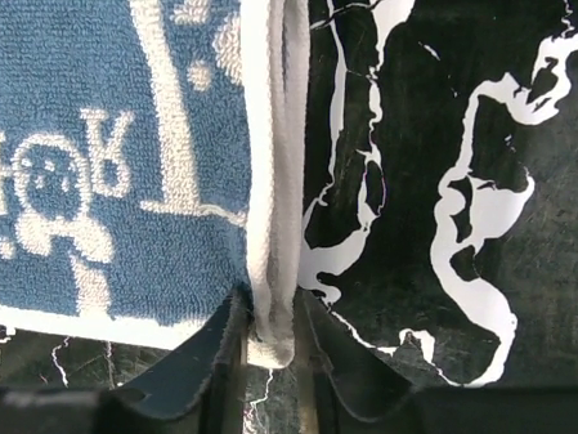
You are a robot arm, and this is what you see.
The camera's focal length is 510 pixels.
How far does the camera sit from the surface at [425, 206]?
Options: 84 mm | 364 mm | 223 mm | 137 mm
137 mm

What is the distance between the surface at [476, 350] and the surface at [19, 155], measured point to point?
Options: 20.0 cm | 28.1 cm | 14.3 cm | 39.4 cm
14.3 cm

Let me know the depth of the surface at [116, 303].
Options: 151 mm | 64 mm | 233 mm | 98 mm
151 mm

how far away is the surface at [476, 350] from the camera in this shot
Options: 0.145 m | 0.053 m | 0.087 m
0.145 m

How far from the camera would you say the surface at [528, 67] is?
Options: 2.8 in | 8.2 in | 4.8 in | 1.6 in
4.8 in

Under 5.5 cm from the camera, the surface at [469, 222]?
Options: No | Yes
No

